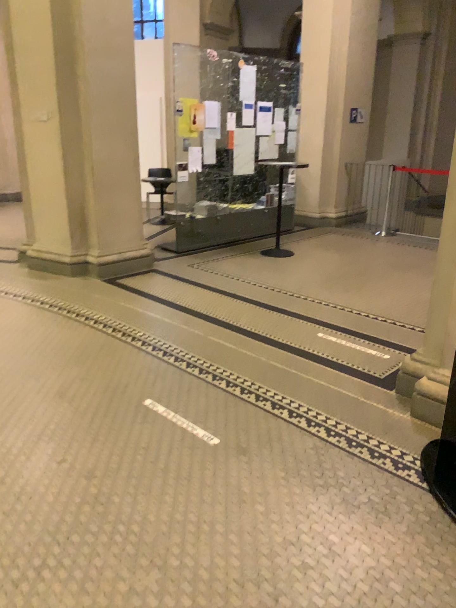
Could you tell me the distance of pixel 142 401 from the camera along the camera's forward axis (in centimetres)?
292

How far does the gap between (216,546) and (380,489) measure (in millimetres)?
783

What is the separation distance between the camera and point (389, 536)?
196cm

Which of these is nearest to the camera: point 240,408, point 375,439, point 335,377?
point 375,439

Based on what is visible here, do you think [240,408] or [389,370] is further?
[389,370]

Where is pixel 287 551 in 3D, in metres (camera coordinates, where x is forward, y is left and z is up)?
(1.89, -0.23, -0.95)

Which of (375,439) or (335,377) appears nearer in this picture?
(375,439)

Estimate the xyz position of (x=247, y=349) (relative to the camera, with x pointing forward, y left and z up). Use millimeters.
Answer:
(3650, -144, -374)

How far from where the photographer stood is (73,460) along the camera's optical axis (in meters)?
2.38

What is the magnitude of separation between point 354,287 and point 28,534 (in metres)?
3.78

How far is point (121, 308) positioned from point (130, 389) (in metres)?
1.43

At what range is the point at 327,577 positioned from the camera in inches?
70.1

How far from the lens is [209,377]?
3229 millimetres

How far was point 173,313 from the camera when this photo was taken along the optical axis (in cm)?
430

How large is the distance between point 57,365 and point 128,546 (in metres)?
1.68

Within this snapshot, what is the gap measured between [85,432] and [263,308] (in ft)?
7.21

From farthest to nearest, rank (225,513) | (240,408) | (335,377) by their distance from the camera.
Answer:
(335,377), (240,408), (225,513)

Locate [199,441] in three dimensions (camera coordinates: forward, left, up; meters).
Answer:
(2.54, 0.14, -0.73)

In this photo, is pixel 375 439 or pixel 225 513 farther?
pixel 375 439

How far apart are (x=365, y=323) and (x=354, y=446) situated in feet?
5.70

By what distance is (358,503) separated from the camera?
213 cm

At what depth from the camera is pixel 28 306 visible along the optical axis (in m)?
4.36

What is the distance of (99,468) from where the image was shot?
2.33 metres
